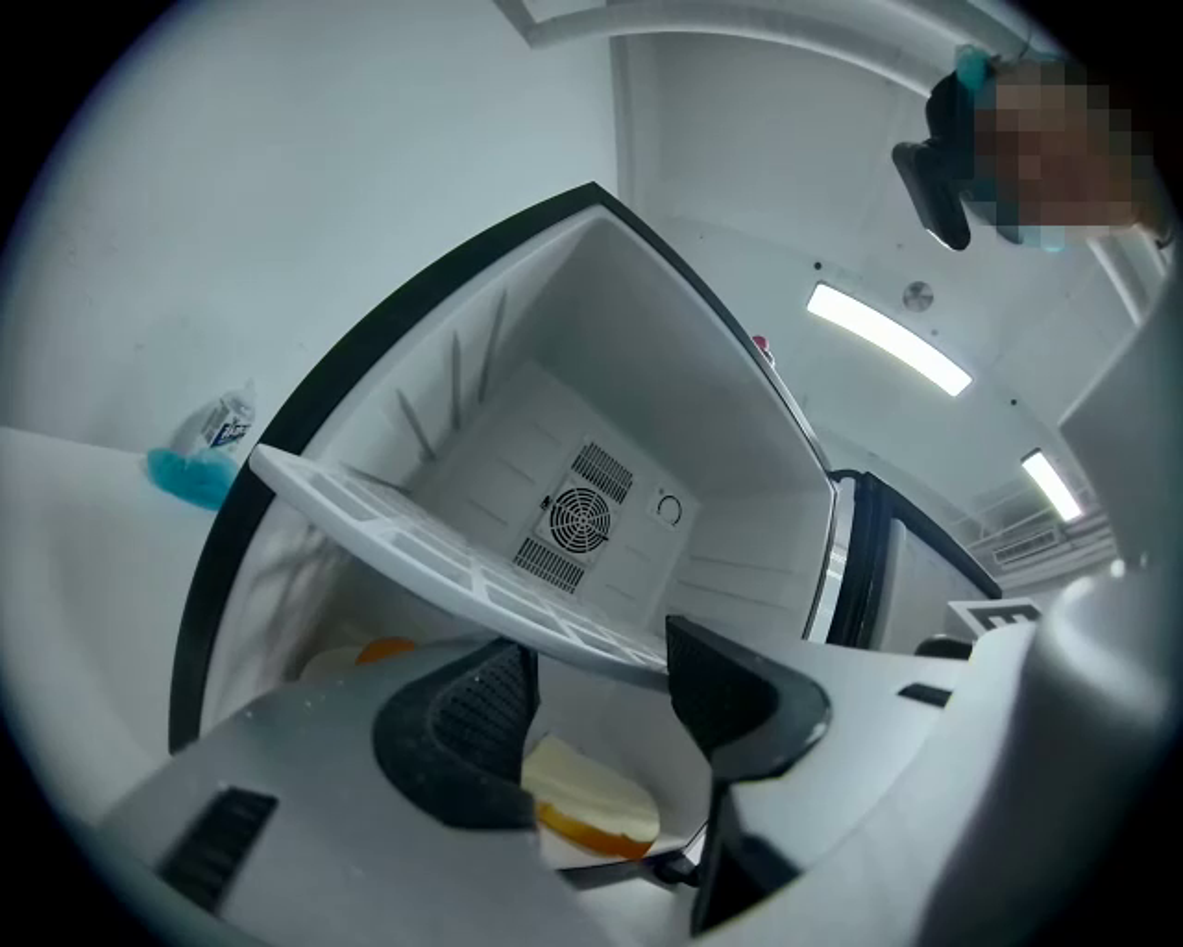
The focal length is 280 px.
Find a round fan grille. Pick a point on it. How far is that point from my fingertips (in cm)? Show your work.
Where the fingertips would meet: at (614, 602), depth ~ 11.0 cm
Round fan grille: at (577, 520), depth ~ 32.8 cm
Forward = object depth - fingertip depth = 32.8 - 11.0 = 21.8 cm
Right of the fingertips ~ -2.9 cm
Down from the fingertips ~ 0.2 cm
Total distance = sqrt(forward**2 + right**2 + down**2) = sqrt(21.8**2 + (-2.9)**2 + 0.2**2) = 22.0 cm
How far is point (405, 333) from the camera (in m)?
0.094
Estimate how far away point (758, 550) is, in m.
0.299
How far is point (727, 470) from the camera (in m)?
0.336
